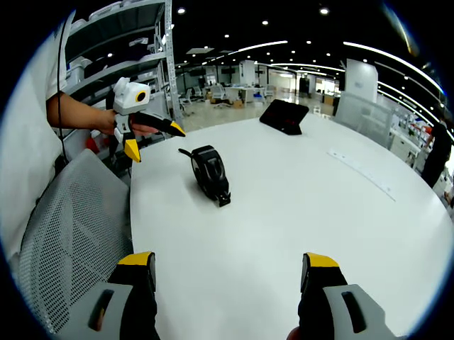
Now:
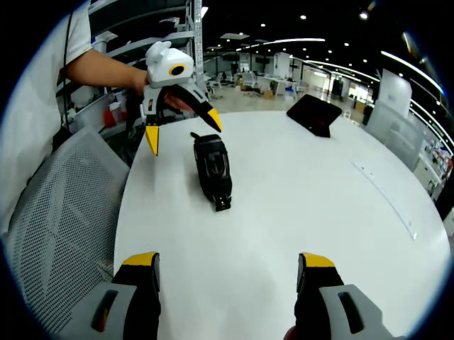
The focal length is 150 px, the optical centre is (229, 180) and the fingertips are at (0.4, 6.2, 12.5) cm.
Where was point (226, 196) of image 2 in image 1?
[226, 193]
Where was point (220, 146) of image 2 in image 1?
[215, 153]
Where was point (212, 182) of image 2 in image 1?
[213, 183]
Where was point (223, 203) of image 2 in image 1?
[224, 199]
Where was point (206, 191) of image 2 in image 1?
[207, 192]
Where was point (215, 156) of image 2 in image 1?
[214, 161]
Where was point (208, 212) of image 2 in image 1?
[213, 208]
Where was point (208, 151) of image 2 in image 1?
[207, 158]
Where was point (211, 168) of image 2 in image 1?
[211, 171]
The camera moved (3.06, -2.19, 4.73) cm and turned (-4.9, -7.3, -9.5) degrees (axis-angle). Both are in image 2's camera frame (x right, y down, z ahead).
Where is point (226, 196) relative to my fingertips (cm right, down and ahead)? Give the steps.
Match in image 1: (226, 193)
Lens distortion: small
Corrected for the turn = (226, 193) rotated by (4.9, 7.3, 9.5) degrees = (244, 181)
Parallax in x = 244 - 226 = 18 px
Pixels from centre = 244 - 229 = 15 px
Depth = (focal length * move right - pixels from centre * move ahead) / parallax = (150 * 3.06 - 15 * 4.73) / 18 = (459 - 70.95) / 18 = 388.05 / 18 = 21.6 cm
Right of the camera: about -0.3 cm
Down from the camera: about 2.4 cm
From the fingertips = (right, down, depth) - fingertips = (-0.3, 2.4, 21.6) - (0.4, 6.2, 12.5) = (-0.7, -3.8, 9.1) cm
Would closing now pinch that exact spot? no
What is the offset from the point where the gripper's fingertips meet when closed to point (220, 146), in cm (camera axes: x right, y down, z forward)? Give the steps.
Match in image 1: (215, 153)
Lens distortion: small
Corrected for the turn = (215, 153) rotated by (4.9, 7.3, 9.5) degrees = (240, 139)
Parallax in x = 240 - 220 = 20 px
Pixels from centre = 240 - 229 = 11 px
Depth = (focal length * move right - pixels from centre * move ahead) / parallax = (150 * 3.06 - 11 * 4.73) / 20 = (459 - 52.03) / 20 = 406.97 / 20 = 20.3 cm
Right of the camera = (x - centre x) * depth / focal length = (220 - 229) * 20.3 / 150 = -1.2 cm
Down from the camera = (y - centre y) * depth / focal length = (146 - 180) * 20.3 / 150 = -4.6 cm
From the fingertips = (right, down, depth) - fingertips = (-1.2, -4.6, 20.3) - (0.4, 6.2, 12.5) = (-1.6, -10.8, 7.8) cm
Would closing now pinch that exact spot? no
